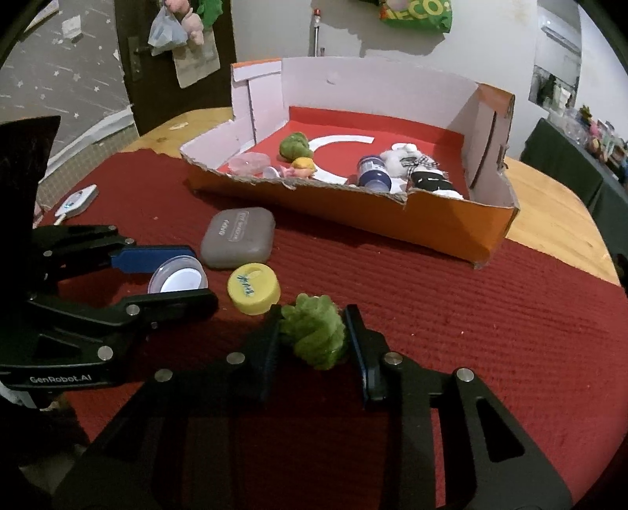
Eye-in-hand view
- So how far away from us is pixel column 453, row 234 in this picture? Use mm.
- 131 millimetres from the camera.
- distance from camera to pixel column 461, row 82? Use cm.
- Looks like 20.5 centimetres.
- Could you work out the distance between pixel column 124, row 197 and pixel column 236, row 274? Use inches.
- approx 9.1 inches
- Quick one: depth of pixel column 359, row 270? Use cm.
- Estimated at 14.8 centimetres.
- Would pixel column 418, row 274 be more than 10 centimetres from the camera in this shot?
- Yes
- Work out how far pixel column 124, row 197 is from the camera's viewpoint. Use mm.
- Roughly 235 millimetres from the viewpoint.
